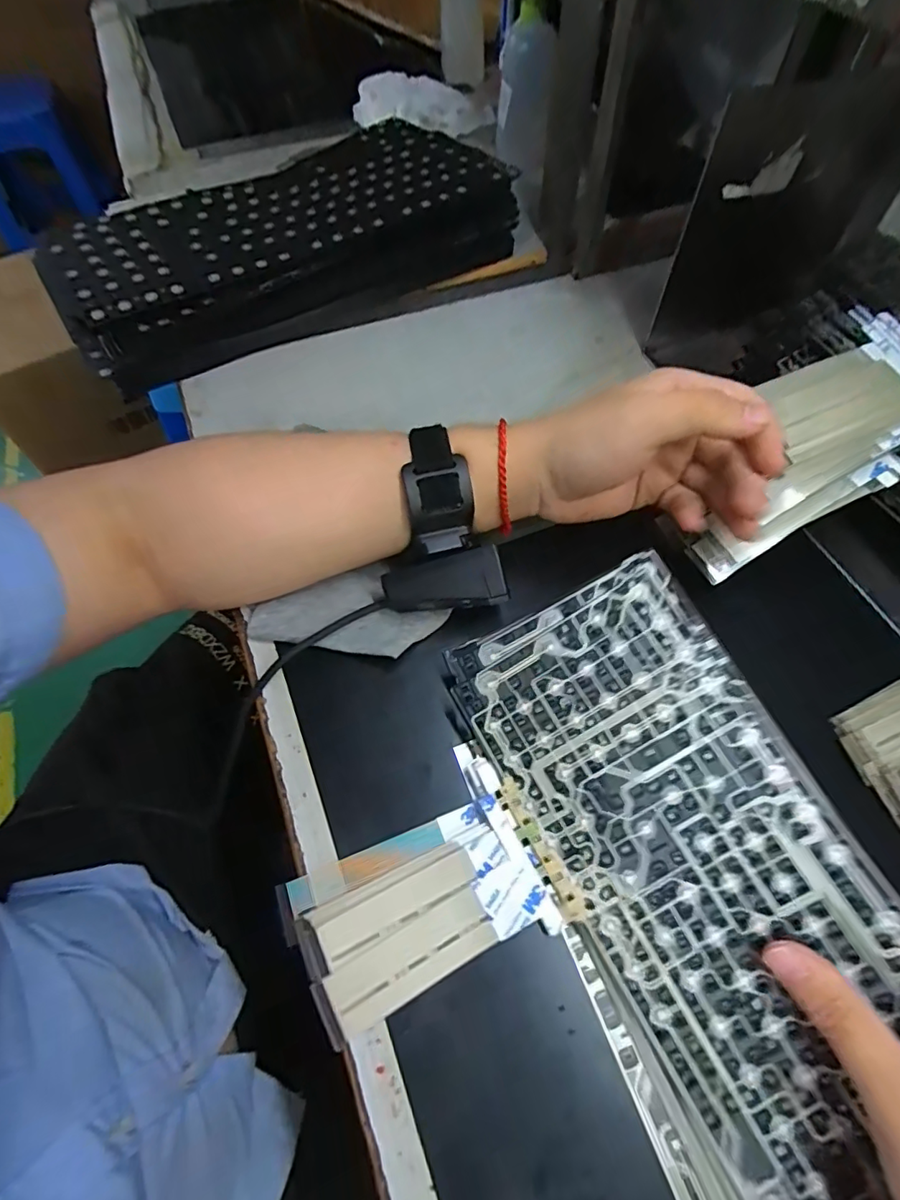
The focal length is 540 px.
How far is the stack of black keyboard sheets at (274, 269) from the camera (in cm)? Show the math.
Edges: (63, 327), (501, 162)
Actual size: about 40.6 cm
Size in the image = sqrt((501 - 63)^2 + (327 - 162)^2) = 468 px
Distance from the camera = focal length * actual size / size in the image = 540 * 40.6 / 468 = 46.8 cm
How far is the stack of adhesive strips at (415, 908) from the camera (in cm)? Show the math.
Edges: (306, 971), (535, 869)
Actual size: about 12.0 cm
Size in the image = sqrt((535 - 306)^2 + (971 - 869)^2) = 251 px
Distance from the camera = focal length * actual size / size in the image = 540 * 12.0 / 251 = 25.8 cm
